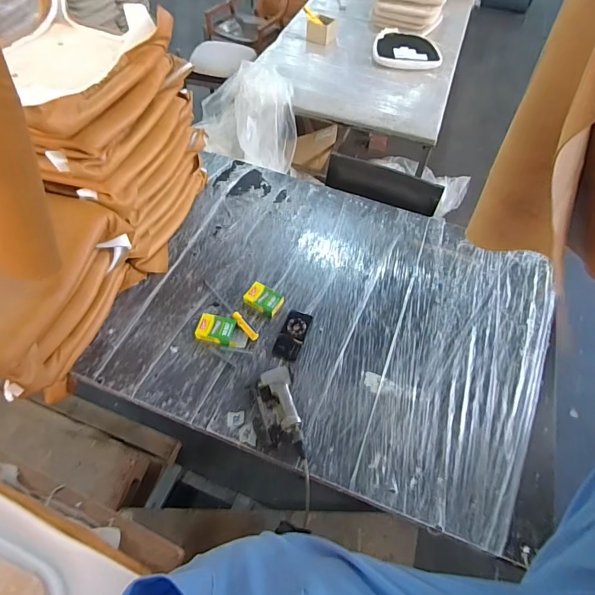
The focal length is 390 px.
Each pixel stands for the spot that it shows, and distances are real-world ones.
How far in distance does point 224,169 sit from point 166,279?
0.588 meters

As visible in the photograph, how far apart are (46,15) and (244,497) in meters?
1.756

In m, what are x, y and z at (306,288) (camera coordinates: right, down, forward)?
(0.031, -0.031, 1.321)

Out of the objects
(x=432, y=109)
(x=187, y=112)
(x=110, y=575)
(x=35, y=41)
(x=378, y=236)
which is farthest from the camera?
(x=432, y=109)

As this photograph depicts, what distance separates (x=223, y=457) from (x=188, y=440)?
17.3cm

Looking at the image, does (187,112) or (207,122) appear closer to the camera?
(187,112)

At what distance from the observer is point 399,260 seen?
4.640 ft

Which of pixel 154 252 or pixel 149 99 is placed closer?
pixel 149 99

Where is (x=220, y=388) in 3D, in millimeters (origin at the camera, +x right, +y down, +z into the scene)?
(-226, 266, 1128)

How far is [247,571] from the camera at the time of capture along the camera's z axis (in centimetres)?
33.8

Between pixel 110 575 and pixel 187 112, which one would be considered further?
pixel 187 112

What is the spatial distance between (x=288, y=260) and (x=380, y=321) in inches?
15.35

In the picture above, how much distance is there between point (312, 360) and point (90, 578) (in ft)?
2.475

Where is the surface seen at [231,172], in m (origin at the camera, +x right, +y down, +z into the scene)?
(-0.277, -0.522, 1.617)

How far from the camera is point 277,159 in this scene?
218.0 cm

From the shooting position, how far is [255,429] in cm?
106.9

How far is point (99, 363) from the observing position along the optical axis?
1148mm

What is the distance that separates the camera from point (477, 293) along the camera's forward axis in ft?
4.429

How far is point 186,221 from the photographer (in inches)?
57.75

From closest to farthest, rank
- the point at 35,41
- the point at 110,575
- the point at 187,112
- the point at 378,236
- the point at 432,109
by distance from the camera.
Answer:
1. the point at 110,575
2. the point at 35,41
3. the point at 187,112
4. the point at 378,236
5. the point at 432,109

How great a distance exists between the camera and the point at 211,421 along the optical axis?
1.073 m

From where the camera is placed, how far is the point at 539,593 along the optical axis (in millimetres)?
236

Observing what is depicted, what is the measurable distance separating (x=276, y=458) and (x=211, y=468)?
81.6 centimetres
